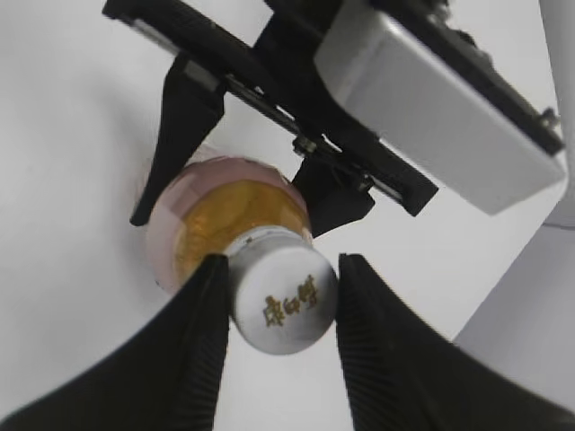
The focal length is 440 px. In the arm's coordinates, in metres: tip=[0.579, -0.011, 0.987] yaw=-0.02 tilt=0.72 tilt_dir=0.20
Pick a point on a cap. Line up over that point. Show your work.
Cap: pixel (284, 301)
Spot straight below the gripper: (285, 291)
Offset right in the image ~ -0.002 m
Offset up in the image ~ -0.001 m
Image right, in the arm's axes = (cos(yaw), sin(yaw)) = (cos(-0.02), sin(-0.02)) = (1.000, -0.020)
Image up, in the arm's axes = (-sin(yaw), cos(yaw)) = (0.020, 1.000)
Move = offset right * image right + offset up * image up = -0.002 * (1.000, -0.020) + (-0.001) * (0.020, 1.000) = (-0.002, -0.001) m
Goal = tip + move = (0.579, -0.011) + (-0.002, -0.001) = (0.577, -0.012) m
Length of the move = sqrt((-0.002)**2 + (-0.001)**2) = 0.002 m
Lined up before moving (within 0.02 m)? 0.002 < 0.02, so yes
